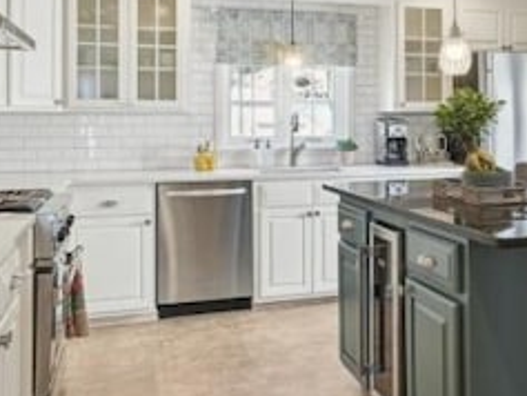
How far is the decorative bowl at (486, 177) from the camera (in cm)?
259.0
